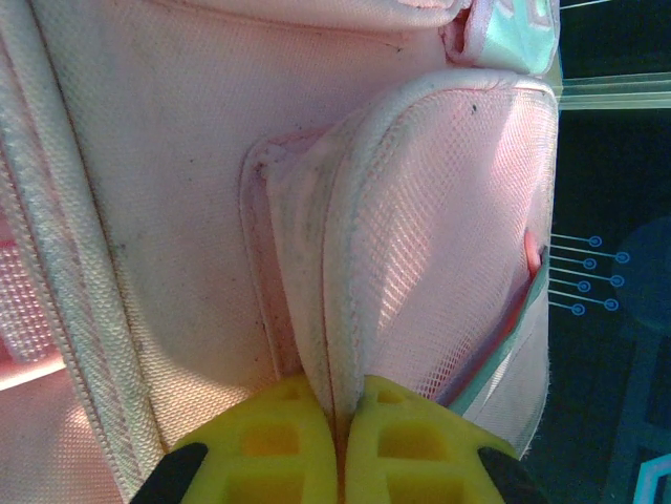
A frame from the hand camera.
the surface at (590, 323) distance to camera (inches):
23.3
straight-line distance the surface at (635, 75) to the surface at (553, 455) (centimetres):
59.2
